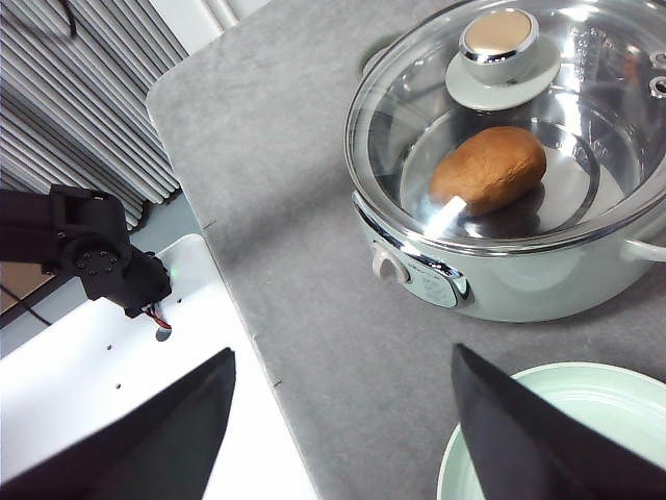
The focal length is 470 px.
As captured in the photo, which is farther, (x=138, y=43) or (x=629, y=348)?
(x=138, y=43)

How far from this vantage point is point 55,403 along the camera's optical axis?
0.508 m

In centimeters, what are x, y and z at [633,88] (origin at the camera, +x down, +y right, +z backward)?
(-11.5, 20.8, -33.8)

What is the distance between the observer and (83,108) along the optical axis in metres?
1.335

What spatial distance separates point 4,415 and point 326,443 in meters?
0.384

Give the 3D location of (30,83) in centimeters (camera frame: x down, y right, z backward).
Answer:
(-43.0, -81.2, -122.9)

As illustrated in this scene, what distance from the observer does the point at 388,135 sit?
1.339ft

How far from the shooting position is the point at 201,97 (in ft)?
2.228

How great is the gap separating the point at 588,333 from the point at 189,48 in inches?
54.08

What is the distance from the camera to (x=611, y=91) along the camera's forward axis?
357mm

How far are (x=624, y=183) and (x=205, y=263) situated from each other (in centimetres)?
41.4

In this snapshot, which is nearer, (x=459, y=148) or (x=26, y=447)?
(x=459, y=148)

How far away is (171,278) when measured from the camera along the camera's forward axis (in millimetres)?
538

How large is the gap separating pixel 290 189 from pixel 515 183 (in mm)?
267

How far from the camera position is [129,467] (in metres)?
0.073

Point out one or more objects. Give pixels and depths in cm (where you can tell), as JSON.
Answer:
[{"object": "round glass lid", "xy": [583, 115]}, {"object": "lid knob", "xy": [501, 38], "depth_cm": 27.9}]

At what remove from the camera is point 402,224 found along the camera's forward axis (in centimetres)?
31.9

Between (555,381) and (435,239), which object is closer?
(435,239)
